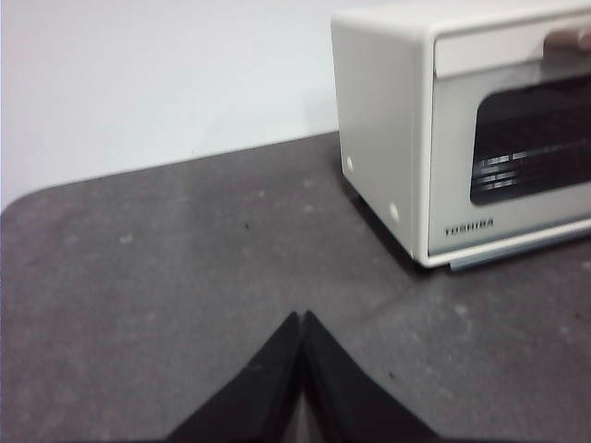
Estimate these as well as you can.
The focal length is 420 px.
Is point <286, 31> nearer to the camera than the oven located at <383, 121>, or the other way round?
The oven located at <383, 121> sits closer.

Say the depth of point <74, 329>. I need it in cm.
About 36.7 centimeters from the camera.

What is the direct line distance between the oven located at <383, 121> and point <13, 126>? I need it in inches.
23.0 inches or so.

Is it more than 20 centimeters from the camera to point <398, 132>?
Yes

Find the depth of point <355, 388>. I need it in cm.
7.8 centimeters.

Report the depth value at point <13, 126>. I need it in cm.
About 63.4 centimeters.

